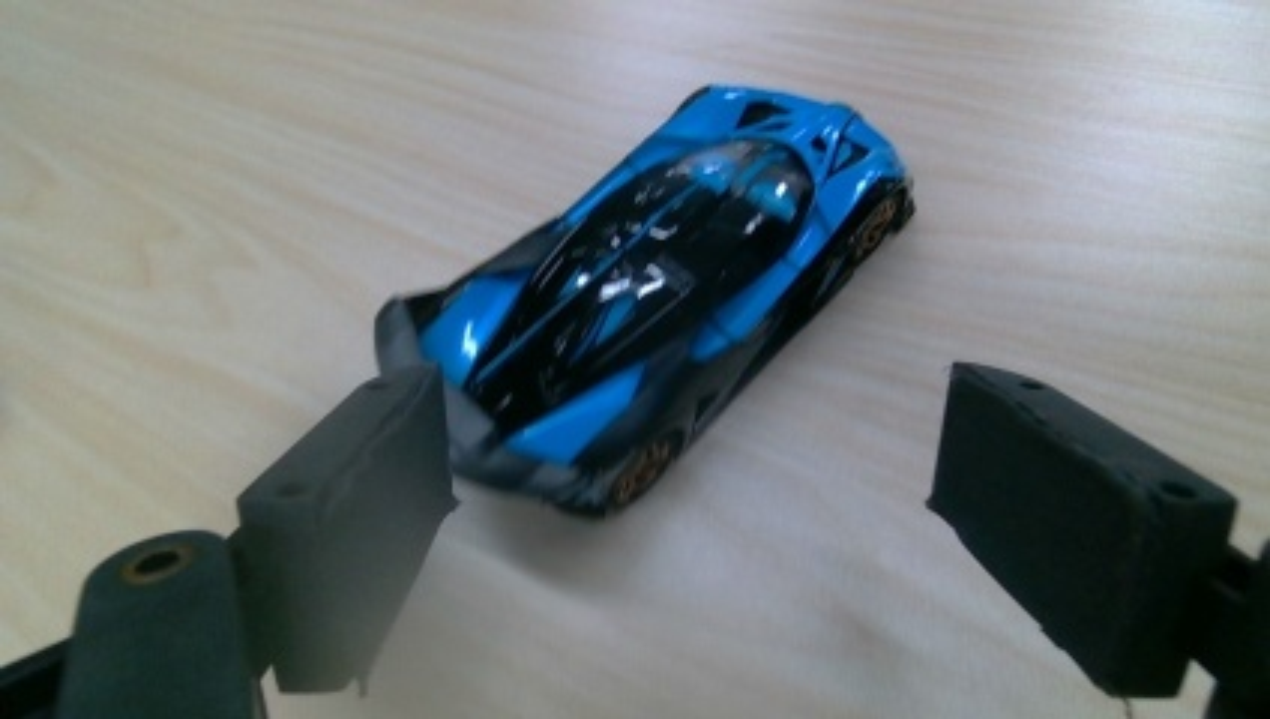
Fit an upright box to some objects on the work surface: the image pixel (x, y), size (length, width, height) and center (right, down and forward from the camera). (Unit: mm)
1. blue toy car: [579, 360], [130, 68, 37], [6, -21, 165] mm

